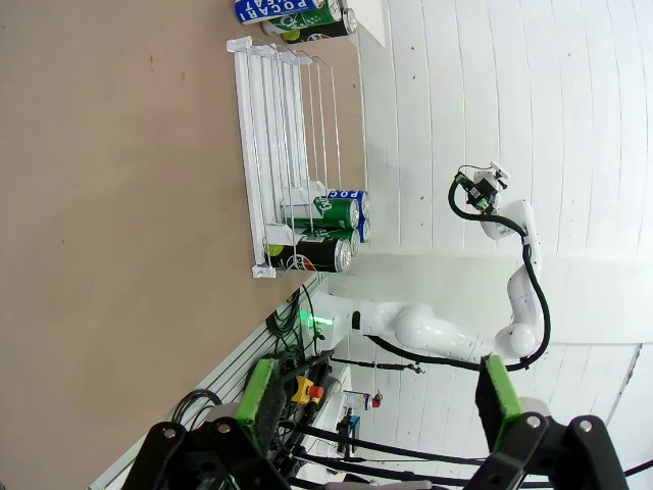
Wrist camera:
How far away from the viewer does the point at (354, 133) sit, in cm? Approximately 105.5 centimetres.
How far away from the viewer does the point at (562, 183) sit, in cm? Approximately 168.7 centimetres.
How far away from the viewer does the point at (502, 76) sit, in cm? Approximately 166.8 centimetres.
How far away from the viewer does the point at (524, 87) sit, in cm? Approximately 163.5 centimetres.
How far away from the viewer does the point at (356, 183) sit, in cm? Approximately 109.9 centimetres.
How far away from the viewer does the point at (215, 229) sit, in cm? Approximately 50.4 centimetres.
